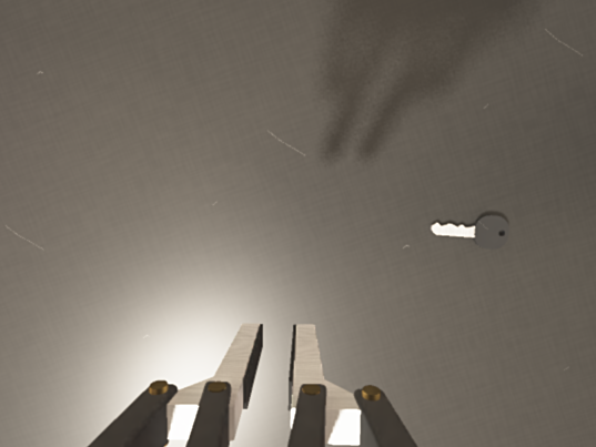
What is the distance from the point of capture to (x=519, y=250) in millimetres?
245

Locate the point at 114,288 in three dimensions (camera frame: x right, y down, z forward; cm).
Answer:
(-11.7, 4.2, 24.9)

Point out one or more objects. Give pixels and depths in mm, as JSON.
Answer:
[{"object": "key", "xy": [478, 231], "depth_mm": 240}]

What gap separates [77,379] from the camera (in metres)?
0.26

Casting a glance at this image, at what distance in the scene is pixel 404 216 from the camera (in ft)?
0.80

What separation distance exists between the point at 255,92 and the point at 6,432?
0.911 feet

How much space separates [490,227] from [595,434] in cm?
15.7

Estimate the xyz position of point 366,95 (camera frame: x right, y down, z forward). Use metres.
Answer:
(0.042, -0.078, 0.233)

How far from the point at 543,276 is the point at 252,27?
0.780ft

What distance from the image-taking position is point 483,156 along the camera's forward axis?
0.779 feet

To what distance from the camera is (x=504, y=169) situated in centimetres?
23.8

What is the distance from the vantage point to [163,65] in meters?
0.23

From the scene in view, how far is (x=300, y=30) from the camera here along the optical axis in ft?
0.75

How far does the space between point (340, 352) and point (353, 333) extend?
15mm

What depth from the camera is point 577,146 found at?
236mm
